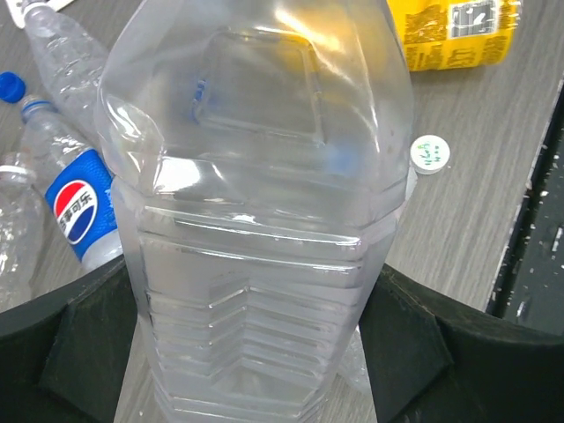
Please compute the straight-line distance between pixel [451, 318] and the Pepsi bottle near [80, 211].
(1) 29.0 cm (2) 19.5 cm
(1) 29.0 cm
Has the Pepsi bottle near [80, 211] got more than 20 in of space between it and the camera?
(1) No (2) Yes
(1) No
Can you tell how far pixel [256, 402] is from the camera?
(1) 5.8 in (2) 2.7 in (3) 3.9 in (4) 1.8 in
(1) 5.8 in
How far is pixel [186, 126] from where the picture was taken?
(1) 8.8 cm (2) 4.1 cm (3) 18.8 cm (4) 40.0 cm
(1) 8.8 cm
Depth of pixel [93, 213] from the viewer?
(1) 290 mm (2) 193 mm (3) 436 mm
(1) 290 mm
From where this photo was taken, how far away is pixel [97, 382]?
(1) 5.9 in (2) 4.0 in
(2) 4.0 in
